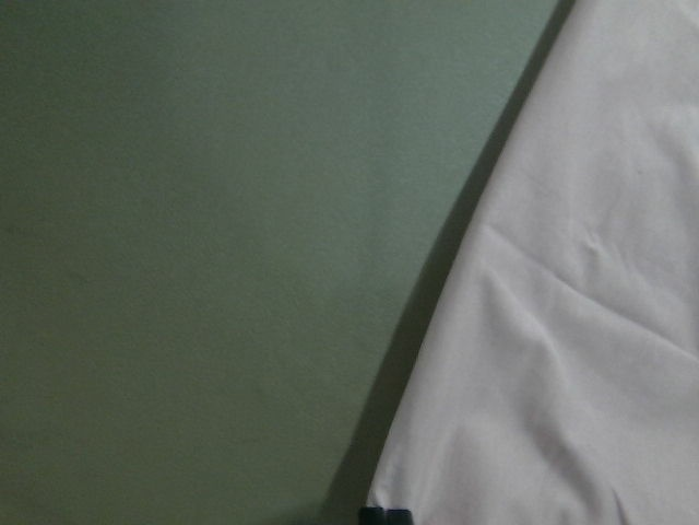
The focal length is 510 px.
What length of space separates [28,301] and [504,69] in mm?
165

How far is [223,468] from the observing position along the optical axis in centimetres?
15.3

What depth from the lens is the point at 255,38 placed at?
0.507ft

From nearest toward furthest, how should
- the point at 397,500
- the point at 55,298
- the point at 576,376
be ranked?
the point at 55,298
the point at 397,500
the point at 576,376

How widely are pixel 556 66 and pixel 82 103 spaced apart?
0.508 feet

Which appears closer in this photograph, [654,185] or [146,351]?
[146,351]

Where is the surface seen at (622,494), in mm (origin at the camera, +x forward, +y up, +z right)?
(185, -84, 100)

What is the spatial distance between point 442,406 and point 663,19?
0.544ft

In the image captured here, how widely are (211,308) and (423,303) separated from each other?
67 millimetres

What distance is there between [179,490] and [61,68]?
0.126 meters

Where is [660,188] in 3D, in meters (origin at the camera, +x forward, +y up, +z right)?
(0.192, 0.029, 0.118)

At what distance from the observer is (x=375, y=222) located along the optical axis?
163 millimetres

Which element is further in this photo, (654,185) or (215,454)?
(654,185)

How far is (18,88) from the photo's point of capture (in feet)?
0.454

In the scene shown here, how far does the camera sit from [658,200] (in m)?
0.192

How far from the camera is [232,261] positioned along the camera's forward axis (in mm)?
152

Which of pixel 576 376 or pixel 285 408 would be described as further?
pixel 576 376

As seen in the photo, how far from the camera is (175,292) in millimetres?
149

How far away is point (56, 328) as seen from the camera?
5.58 inches

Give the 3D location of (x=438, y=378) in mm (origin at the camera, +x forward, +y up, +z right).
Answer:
(169, -38, 29)

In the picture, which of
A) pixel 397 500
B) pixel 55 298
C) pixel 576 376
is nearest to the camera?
pixel 55 298

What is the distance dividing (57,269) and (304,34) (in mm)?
101

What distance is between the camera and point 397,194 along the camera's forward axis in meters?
0.165
